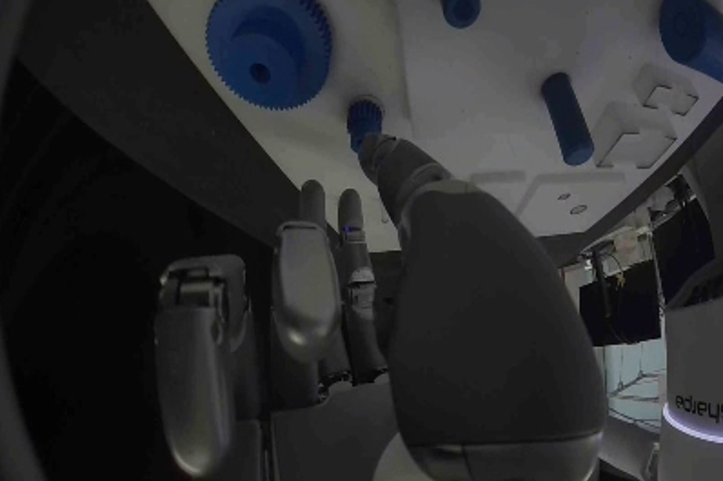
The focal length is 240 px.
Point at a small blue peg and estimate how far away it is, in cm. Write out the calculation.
Pixel: (364, 122)
Edge pixels: (347, 126), (382, 126)
Span in the image = 382 − 347 = 35 px
True span ≈ 2.0 cm
Depth = focal length × true span / span in the image = 240 × 2.0 / 35 = 13.7 cm
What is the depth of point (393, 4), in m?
0.087
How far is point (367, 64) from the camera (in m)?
0.114
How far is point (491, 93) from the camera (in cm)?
11.3
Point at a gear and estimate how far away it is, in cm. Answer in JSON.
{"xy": [269, 28], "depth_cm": 7.6}
